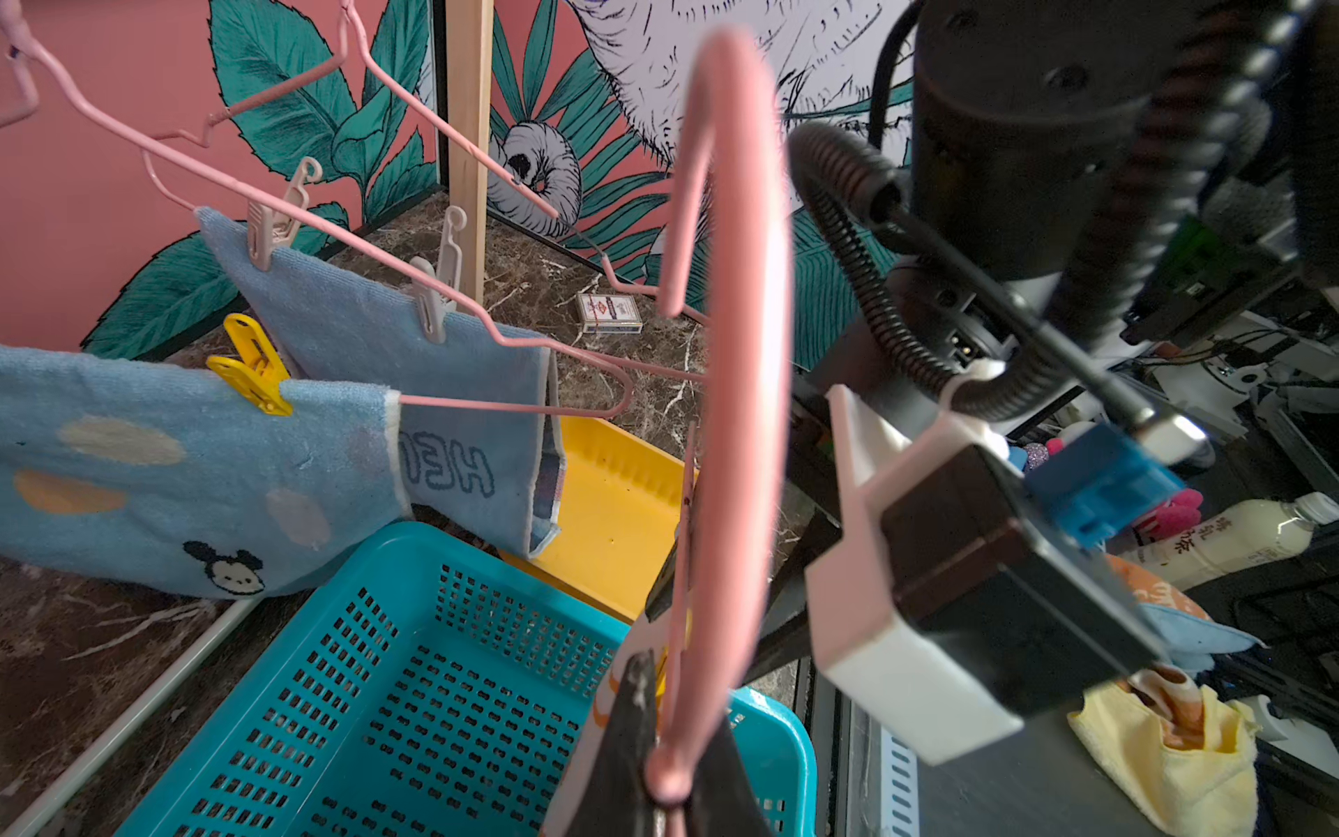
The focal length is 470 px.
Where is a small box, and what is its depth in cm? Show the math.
Pixel: (611, 315)
Edge pixels: (579, 313), (639, 313)
Size in the image = 639 − 579 = 60 px
Actual size ≈ 8.7 cm
Distance = focal length × actual size ÷ size in the image = 470 × 8.7 ÷ 60 = 68.1 cm
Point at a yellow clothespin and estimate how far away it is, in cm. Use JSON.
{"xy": [253, 376], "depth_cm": 21.5}
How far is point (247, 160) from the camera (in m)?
0.512
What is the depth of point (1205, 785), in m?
0.445
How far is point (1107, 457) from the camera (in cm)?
7.7
